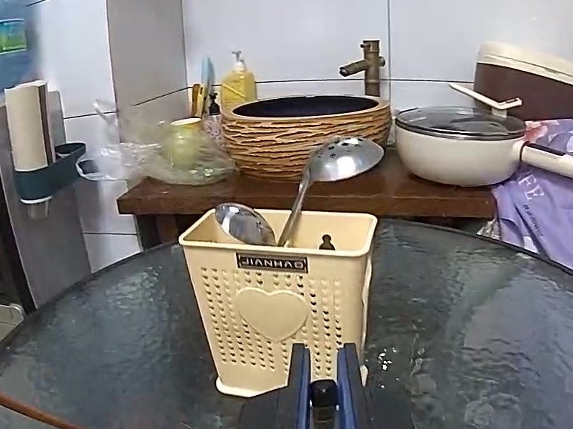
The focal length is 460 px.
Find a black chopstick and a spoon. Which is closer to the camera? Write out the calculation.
Black chopstick: pixel (323, 392), depth ≈ 12.3 cm
Spoon: pixel (245, 224), depth ≈ 35.0 cm
Comparison: 12.3 < 35.0
Closer to the camera: black chopstick
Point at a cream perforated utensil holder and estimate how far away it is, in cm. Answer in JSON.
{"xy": [281, 306], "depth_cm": 34.0}
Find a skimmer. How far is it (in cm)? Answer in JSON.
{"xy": [347, 154], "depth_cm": 36.5}
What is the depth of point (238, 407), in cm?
38.6
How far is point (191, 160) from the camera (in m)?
0.974
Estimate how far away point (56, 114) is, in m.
0.919
